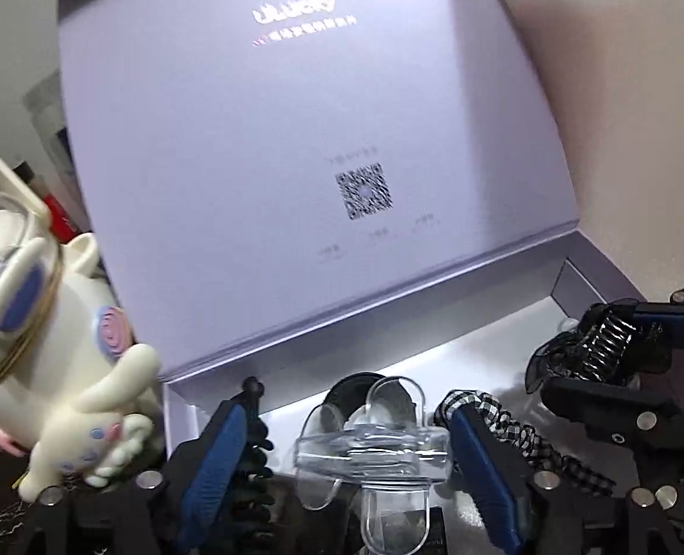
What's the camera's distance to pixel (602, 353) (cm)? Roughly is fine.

Around 11 centimetres

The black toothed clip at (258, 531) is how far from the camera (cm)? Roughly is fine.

Around 10 centimetres

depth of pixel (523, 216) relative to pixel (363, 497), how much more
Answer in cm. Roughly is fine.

Around 4 centimetres

